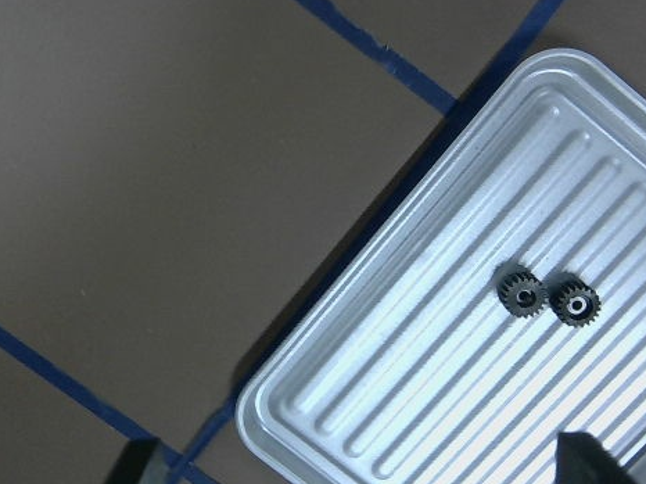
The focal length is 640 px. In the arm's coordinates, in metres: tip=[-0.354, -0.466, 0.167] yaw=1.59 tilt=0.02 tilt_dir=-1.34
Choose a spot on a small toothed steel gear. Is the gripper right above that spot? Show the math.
Small toothed steel gear: pixel (521, 293)
Going straight down, the gripper lands at: (340, 292)
Gap right in the image ~ 0.090 m
Gap up in the image ~ -0.001 m
Image right, in the arm's axes = (cos(yaw), sin(yaw)) = (cos(1.59), sin(1.59)) = (-0.019, 1.000)
Image up, in the arm's axes = (-sin(yaw), cos(yaw)) = (-1.000, -0.019)
Move = gap right * image right + gap up * image up = 0.090 * (-0.019, 1.000) + (-0.001) * (-1.000, -0.019) = (-0.001, 0.090) m
Goal = tip + move = (-0.354, -0.466) + (-0.001, 0.090) = (-0.355, -0.376) m
Length of the move = sqrt((-0.001)**2 + 0.090**2) = 0.090 m
Lined up (within 0.02 m)? 0.090 >= 0.02, so no
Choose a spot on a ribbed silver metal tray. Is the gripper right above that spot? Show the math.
Ribbed silver metal tray: pixel (413, 405)
Going straight down, the gripper lands at: (340, 292)
Gap right in the image ~ 0.038 m
Gap up in the image ~ -0.063 m
Image right, in the arm's axes = (cos(yaw), sin(yaw)) = (cos(1.59), sin(1.59)) = (-0.019, 1.000)
Image up, in the arm's axes = (-sin(yaw), cos(yaw)) = (-1.000, -0.019)
Move = gap right * image right + gap up * image up = 0.038 * (-0.019, 1.000) + (-0.063) * (-1.000, -0.019) = (0.062, 0.039) m
Goal = tip + move = (-0.354, -0.466) + (0.062, 0.039) = (-0.292, -0.427) m
Length of the move = sqrt(0.062**2 + 0.039**2) = 0.073 m
Lined up (within 0.02 m)? 0.073 >= 0.02, so no
